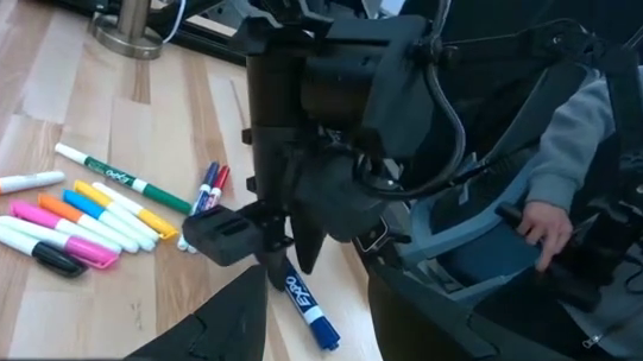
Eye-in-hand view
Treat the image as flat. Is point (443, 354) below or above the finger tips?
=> Below
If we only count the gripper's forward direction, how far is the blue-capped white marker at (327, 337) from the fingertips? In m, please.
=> 0.175 metres
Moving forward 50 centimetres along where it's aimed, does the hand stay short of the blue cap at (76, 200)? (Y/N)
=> N
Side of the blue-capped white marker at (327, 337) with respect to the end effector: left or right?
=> Right
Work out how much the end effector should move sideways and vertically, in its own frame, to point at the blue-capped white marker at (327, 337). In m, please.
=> 0.024 metres to the right and 0.152 metres down
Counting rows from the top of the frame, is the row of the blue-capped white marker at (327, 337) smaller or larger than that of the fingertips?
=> Larger
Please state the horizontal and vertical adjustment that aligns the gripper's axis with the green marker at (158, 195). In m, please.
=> 0.133 metres to the left and 0.050 metres down
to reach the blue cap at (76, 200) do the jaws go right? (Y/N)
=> N
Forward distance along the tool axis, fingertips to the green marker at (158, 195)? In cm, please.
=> 25.4 centimetres
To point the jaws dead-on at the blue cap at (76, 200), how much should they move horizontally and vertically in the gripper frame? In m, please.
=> 0.185 metres to the left and 0.039 metres down
